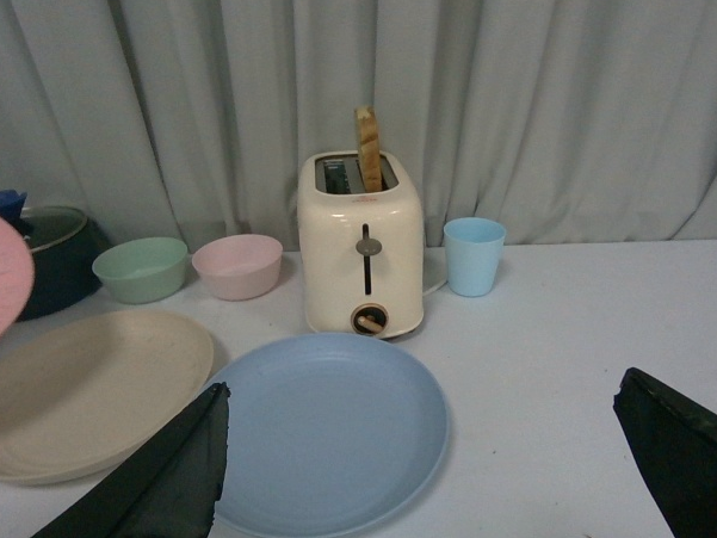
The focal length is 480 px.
* **line length the beige plate at pixel (85,388) to the light blue plate at pixel (323,428):** 26 cm.
* **farther of the beige plate at pixel (85,388) and the spot at (589,521):** The beige plate at pixel (85,388).
* **further back: the light blue plate at pixel (323,428) or the spot at (432,333):** The spot at (432,333).
* **measured depth of the spot at (594,134):** 62 cm.
* **camera depth of the spot at (614,43):** 56 cm.
* **the spot at (306,474) depth:** 38 cm.
* **the spot at (589,521) / the spot at (306,474) distance:** 22 cm.
